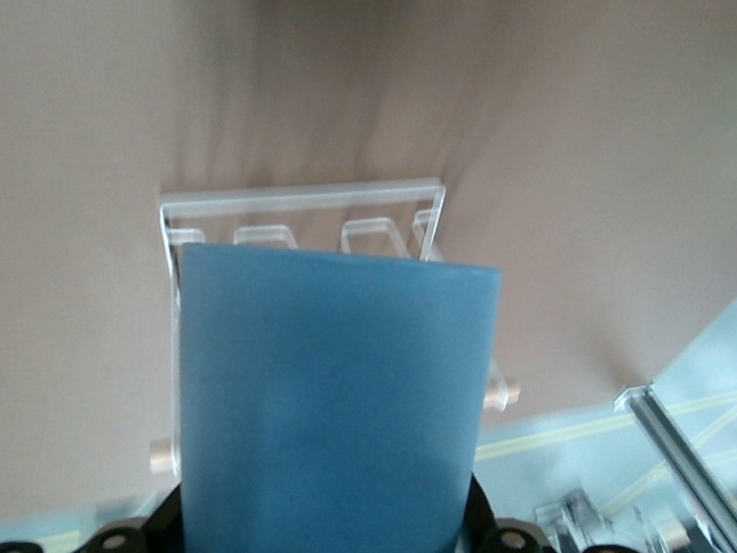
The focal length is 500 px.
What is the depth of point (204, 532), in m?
0.108
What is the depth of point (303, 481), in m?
0.100
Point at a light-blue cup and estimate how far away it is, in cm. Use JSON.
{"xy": [332, 370], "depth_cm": 9.5}
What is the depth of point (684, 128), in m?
0.459
